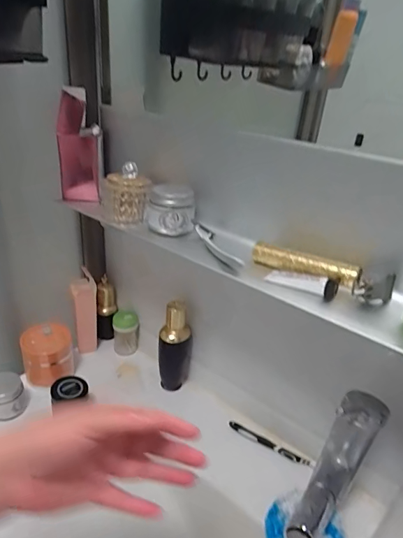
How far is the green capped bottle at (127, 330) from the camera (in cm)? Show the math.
Endpoints: (125, 309), (125, 356)
Actual size ≈ 9.1 cm
Size in the image = 356 − 309 = 47 px
Focal length ≈ 410 px
Depth = focal length × actual size / size in the image = 410 × 9.1 / 47 = 79.4 cm
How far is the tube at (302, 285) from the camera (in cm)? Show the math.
Endpoints: (271, 271), (336, 294)
Actual size ≈ 7.3 cm
Size in the image = √((336 − 271)² + (294 − 271)²) = 69 px
Depth = focal length × actual size / size in the image = 410 × 7.3 / 69 = 43.4 cm
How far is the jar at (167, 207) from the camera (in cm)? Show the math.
Endpoints: (170, 184), (170, 237)
Actual size ≈ 7.0 cm
Size in the image = 237 − 184 = 53 px
Depth = focal length × actual size / size in the image = 410 × 7.0 / 53 = 54.2 cm
